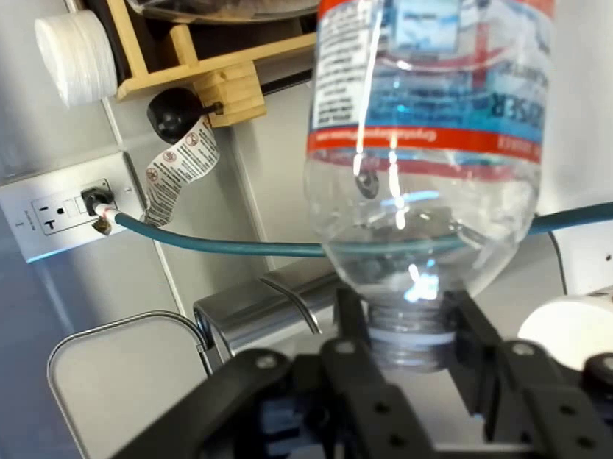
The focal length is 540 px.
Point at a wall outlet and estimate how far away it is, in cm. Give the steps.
Location: (51, 221)
Edge pixels: (59, 169), (83, 243)
Apparent size = √((83 − 59)² + (243 − 169)²) = 78 px
True size ≈ 6.6 cm
Depth = focal length × true size / apparent size = 540 × 6.6 / 78 = 45.7 cm
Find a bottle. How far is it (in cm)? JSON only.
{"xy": [427, 133], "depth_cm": 14.1}
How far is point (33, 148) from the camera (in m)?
0.459
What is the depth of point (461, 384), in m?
0.151
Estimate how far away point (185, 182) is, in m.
0.468
